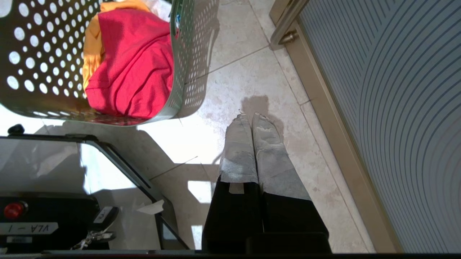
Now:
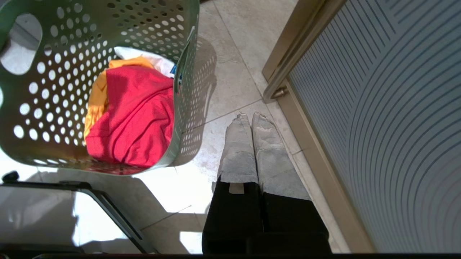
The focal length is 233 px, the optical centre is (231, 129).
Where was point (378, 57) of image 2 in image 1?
out of view
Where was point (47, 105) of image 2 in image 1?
[39, 54]
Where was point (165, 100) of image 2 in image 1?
[164, 48]
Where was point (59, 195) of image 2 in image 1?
[64, 147]
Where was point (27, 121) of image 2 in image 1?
[20, 72]
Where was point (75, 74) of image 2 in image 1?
[64, 18]
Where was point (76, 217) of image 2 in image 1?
[84, 167]
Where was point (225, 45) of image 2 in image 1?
out of view
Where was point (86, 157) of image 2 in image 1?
[88, 110]
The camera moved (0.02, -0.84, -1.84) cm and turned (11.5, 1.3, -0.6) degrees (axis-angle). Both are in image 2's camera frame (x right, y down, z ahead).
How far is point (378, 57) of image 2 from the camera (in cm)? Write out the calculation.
Same point in image 1: out of view, so can't triangulate
Estimated depth ≈ 36.1 cm
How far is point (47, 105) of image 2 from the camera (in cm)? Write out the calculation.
Same point in image 1: (39, 54)
Lens distortion: small
With the camera's turn undone = (39, 54) rotated by (-11.5, -1.3, 0.6) degrees = (39, 100)
Shift in x = 39 − 47 = -8 px, too small to triangulate
Estimated depth ≈ 45.1 cm
